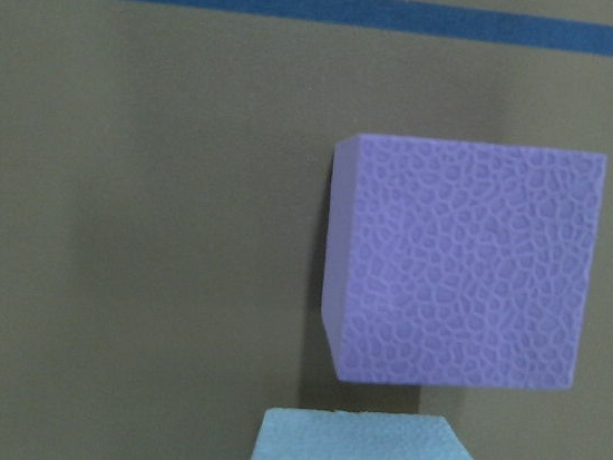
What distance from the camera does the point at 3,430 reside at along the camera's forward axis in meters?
0.186

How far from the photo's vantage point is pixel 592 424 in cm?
20.0

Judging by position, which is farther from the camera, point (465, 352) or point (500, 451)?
point (500, 451)

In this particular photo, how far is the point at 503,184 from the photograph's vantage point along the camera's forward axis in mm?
122

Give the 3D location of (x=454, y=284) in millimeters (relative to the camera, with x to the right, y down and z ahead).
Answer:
(36, 13, 125)

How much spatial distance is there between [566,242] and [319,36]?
0.102 m

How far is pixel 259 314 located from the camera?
18.5 cm

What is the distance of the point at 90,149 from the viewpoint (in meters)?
0.174

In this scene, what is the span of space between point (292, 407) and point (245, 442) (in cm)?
2.2

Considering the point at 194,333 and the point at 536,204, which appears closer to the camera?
the point at 536,204

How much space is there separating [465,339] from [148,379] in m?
0.117

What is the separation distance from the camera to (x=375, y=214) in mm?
122

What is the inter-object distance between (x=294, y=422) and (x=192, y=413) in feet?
0.183

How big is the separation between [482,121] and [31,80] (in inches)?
5.96

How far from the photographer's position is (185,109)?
173 mm

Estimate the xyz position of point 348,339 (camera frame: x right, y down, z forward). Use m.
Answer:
(0.010, 0.027, 0.126)

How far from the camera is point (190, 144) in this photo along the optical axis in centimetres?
17.5

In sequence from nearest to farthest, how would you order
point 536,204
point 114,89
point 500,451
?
point 536,204, point 114,89, point 500,451

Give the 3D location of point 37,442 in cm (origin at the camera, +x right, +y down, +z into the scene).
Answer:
(-9.8, 7.8, 18.7)

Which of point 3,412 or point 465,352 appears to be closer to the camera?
point 465,352

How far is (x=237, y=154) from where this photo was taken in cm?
17.6

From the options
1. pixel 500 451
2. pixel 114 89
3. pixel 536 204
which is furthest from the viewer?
pixel 500 451

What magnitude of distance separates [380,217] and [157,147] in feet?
0.293
